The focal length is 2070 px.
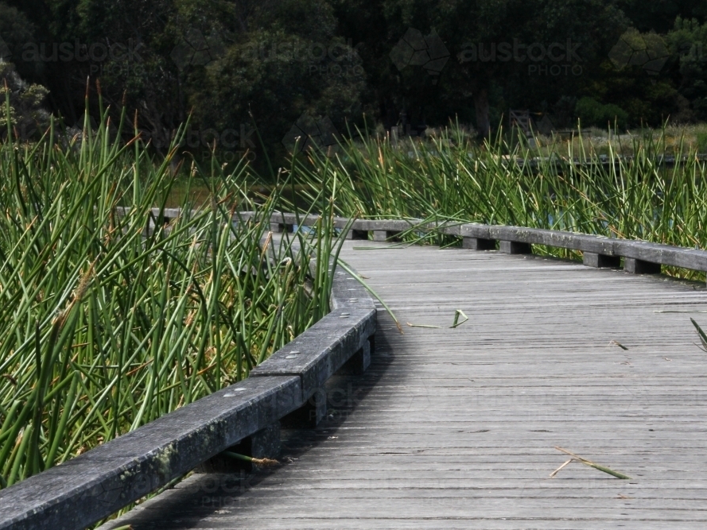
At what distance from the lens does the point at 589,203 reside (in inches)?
499

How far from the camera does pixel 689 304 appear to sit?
8927mm

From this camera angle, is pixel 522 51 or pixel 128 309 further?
pixel 522 51

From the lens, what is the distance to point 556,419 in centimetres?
536

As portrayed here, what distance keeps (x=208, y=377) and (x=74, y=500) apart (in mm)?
2569

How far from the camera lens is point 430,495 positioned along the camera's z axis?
4.18 m

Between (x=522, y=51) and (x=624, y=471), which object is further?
(x=522, y=51)

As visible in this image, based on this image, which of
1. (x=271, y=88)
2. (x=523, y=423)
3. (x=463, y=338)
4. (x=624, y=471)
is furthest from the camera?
(x=271, y=88)

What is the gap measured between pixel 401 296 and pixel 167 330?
501cm

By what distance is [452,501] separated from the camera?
410 centimetres

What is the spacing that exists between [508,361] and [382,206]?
34.3ft

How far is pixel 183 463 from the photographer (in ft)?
13.1

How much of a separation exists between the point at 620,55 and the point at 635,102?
188cm

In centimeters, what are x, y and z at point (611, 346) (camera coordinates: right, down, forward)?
(90, 28, 725)

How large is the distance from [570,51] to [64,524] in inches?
2239

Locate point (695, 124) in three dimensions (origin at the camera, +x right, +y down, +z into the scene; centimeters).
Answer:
(1064, -438, 6443)

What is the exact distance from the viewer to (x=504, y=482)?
170 inches

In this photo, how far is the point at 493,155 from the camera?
15.5m

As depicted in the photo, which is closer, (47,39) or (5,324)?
(5,324)

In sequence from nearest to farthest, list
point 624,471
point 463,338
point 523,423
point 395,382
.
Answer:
point 624,471
point 523,423
point 395,382
point 463,338

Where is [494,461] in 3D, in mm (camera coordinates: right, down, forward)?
(315, 440, 4639)

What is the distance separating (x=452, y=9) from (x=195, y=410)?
53.1 m

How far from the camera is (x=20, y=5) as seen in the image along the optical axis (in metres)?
55.3
